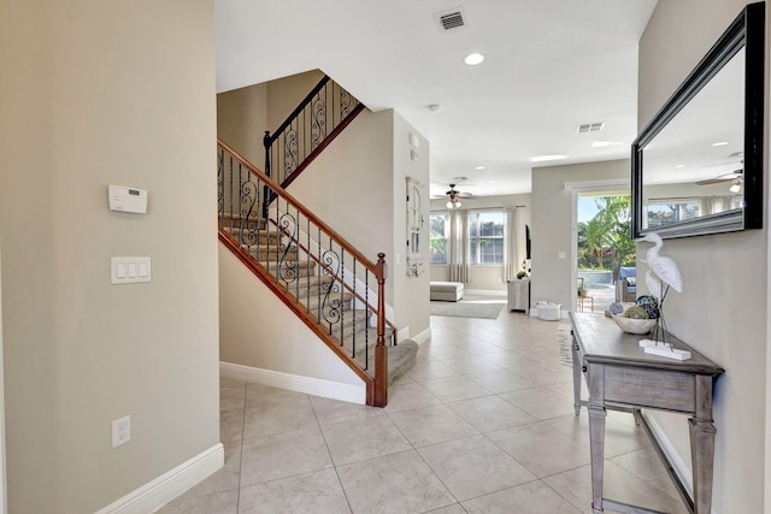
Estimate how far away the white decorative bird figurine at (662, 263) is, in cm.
166.7
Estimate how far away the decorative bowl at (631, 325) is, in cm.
193.9
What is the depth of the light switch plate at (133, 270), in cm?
162.5
